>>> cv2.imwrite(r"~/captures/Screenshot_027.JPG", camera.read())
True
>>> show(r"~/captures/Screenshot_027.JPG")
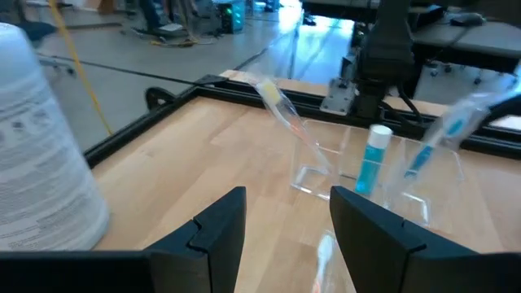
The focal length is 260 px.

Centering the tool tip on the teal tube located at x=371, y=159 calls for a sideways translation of 12.1 cm right.
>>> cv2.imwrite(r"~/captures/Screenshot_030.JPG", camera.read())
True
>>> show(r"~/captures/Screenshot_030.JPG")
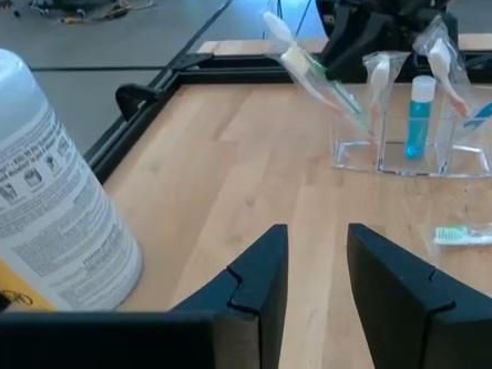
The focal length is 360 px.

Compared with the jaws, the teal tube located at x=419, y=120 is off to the right.
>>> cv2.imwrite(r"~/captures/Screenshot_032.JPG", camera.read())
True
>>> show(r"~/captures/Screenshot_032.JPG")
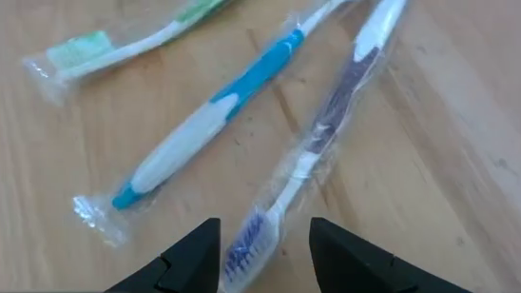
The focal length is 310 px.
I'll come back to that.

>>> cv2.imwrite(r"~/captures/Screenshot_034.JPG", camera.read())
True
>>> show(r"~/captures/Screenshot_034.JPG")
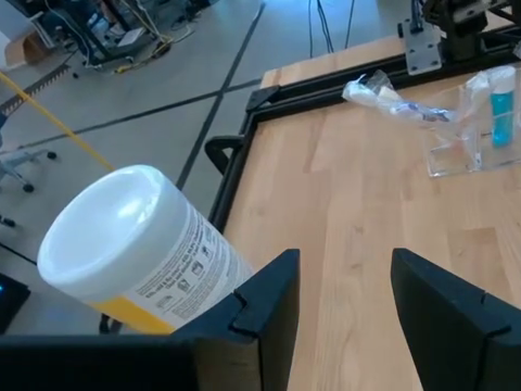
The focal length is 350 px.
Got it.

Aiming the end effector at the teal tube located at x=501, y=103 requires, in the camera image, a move up.
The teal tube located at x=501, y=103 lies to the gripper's right.
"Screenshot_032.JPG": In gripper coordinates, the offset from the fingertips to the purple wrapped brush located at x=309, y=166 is 2.1 cm right, 1.4 cm up and 2.6 cm forward.
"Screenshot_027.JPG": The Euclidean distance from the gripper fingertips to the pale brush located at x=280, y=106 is 18.5 cm.
